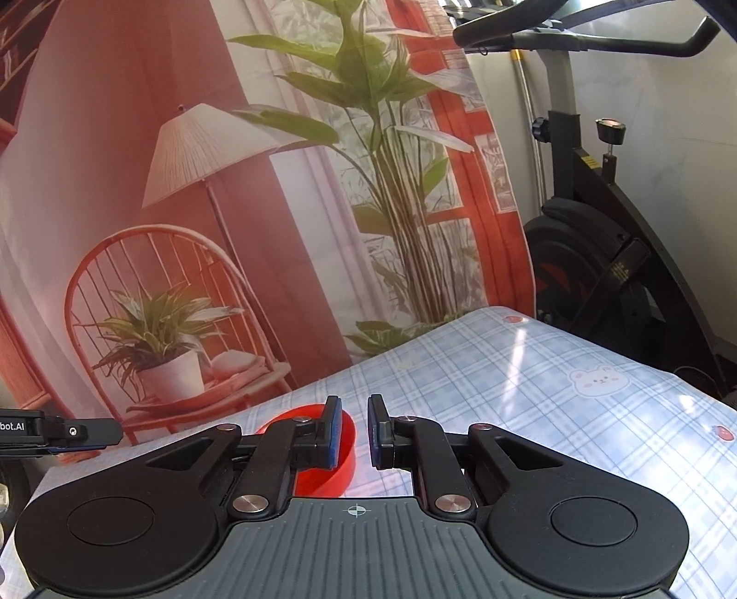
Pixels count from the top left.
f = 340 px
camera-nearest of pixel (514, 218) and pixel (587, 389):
pixel (587, 389)
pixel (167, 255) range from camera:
50.8 cm
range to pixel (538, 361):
33.0 cm
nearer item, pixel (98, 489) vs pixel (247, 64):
pixel (98, 489)
